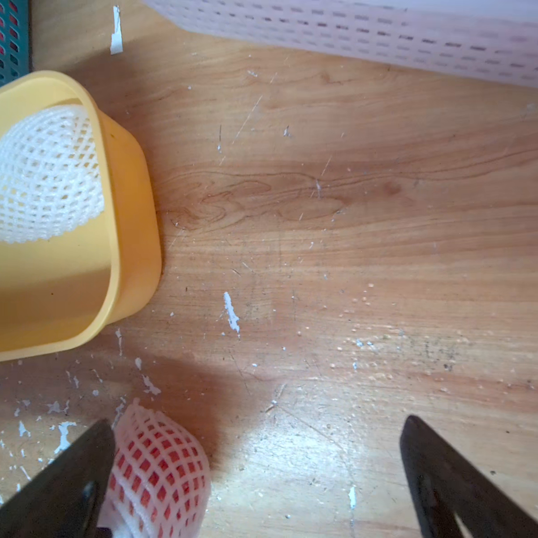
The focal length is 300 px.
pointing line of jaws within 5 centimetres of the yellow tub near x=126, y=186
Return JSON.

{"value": false}

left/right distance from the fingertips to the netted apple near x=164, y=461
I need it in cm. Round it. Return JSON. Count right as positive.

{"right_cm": -6}

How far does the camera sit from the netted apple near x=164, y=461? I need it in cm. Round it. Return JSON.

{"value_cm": 19}

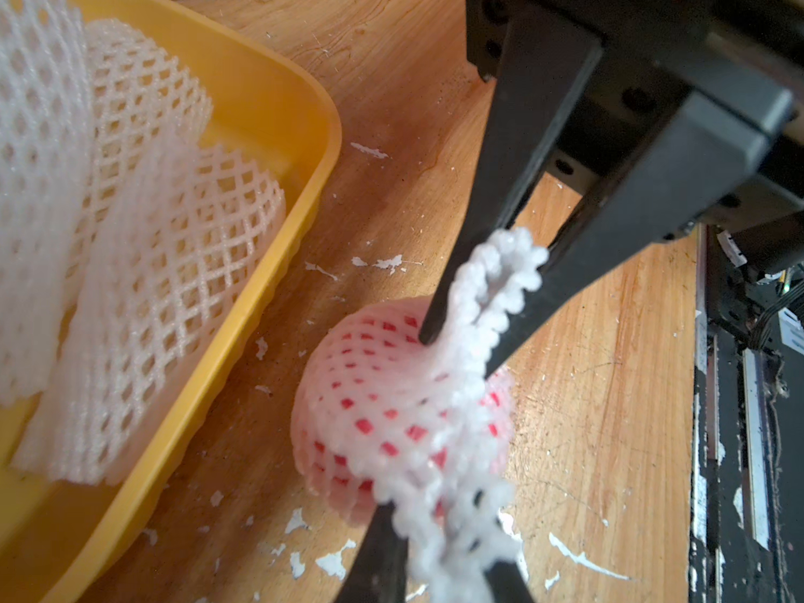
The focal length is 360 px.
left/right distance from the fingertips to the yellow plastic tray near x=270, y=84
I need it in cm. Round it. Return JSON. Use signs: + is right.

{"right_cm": -9}

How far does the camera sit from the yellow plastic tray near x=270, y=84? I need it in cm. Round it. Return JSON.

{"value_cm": 20}

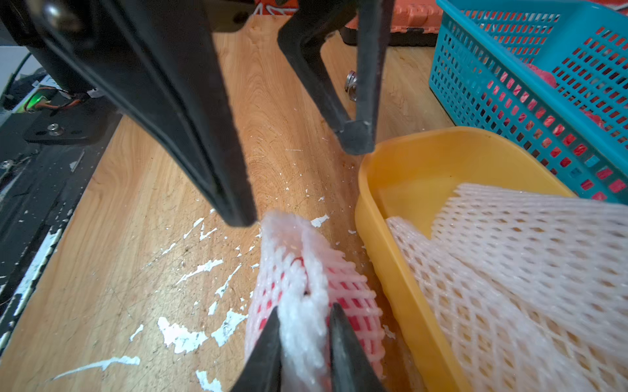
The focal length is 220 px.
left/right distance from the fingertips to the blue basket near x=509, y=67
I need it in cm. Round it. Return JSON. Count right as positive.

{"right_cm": 19}

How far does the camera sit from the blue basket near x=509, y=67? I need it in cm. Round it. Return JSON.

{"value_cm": 21}

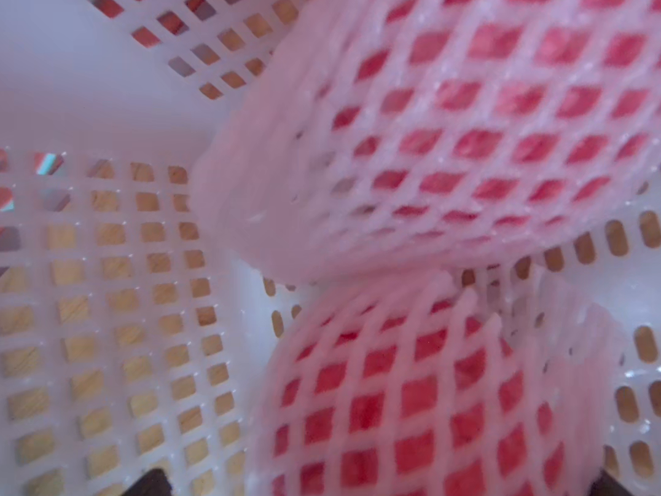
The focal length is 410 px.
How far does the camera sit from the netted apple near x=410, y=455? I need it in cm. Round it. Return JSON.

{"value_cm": 8}

